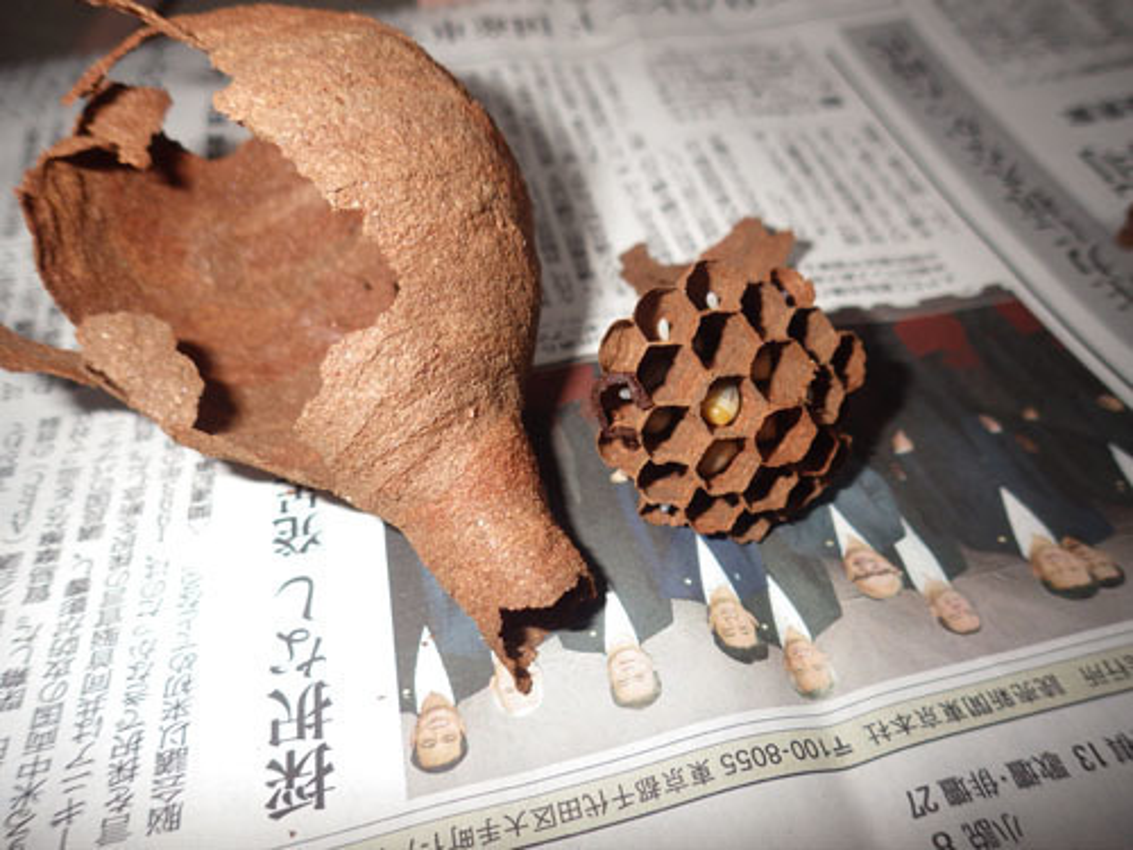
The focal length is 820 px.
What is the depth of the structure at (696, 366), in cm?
12.1
